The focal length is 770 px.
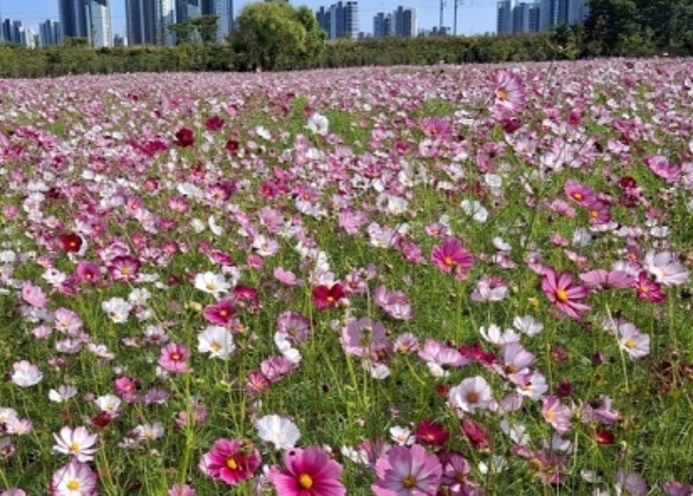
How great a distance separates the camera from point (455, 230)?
3110mm

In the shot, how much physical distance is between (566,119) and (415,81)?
4.69m

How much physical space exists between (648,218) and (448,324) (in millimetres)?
1096

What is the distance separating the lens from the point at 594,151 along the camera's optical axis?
4027 millimetres

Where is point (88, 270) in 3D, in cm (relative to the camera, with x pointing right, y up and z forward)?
(-78, -7, 224)

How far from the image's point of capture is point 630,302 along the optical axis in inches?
104

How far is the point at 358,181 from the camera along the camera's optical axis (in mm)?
3250

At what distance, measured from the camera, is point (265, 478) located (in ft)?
4.54

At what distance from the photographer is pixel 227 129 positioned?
221 inches

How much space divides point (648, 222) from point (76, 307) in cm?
197

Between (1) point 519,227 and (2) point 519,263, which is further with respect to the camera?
(1) point 519,227

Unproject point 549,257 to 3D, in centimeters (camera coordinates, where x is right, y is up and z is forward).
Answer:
(67, -4, 268)

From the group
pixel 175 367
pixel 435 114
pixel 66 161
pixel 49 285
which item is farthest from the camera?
pixel 435 114

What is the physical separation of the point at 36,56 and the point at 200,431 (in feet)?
82.6

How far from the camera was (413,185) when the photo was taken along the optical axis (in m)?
3.24

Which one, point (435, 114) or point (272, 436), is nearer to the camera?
point (272, 436)

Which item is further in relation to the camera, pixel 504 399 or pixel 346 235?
pixel 346 235

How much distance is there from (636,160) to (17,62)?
881 inches

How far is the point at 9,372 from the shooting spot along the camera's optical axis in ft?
7.07

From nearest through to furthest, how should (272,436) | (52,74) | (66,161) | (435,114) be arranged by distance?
1. (272,436)
2. (66,161)
3. (435,114)
4. (52,74)

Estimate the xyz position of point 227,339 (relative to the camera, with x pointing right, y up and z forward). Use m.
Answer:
(-0.24, -0.18, 1.52)

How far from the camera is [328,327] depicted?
81.7 inches

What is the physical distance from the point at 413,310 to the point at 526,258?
369 millimetres
